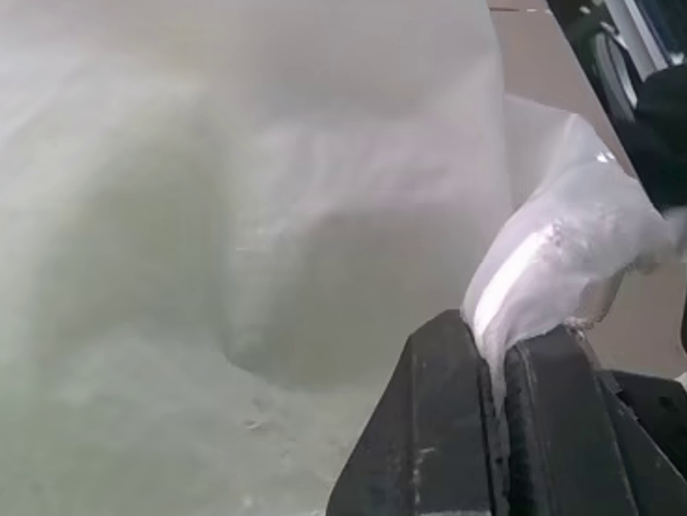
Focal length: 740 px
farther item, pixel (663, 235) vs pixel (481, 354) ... Pixel (663, 235)
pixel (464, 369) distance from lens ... 75mm
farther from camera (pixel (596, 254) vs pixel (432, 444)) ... Pixel (596, 254)
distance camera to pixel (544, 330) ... 82mm
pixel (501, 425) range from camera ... 71mm
